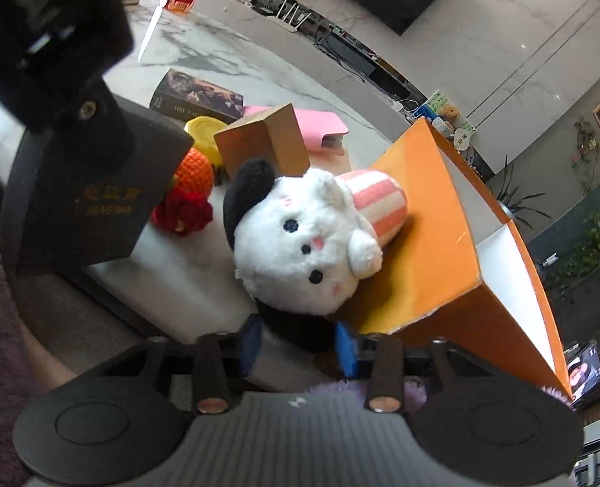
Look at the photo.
Input: The spot at pixel column 431, row 116 vs the white plush toy at column 304, row 238: is the first one farther from the camera?
A. No
B. Yes
Output: B.
Input: Check if the orange box at column 434, row 238 is closer to camera than the spot at pixel column 300, row 406.
A. Yes
B. No
Output: B.
Input: Which one is less deep in the scene, the spot at pixel column 291, row 154 or the spot at pixel column 367, row 345?
A. the spot at pixel column 291, row 154
B. the spot at pixel column 367, row 345
Output: B.
Input: How much farther from the viewer is the spot at pixel column 451, row 36 than the spot at pixel column 288, row 305?
A. 1.181 m
B. 0.295 m
C. 0.591 m
Output: A.
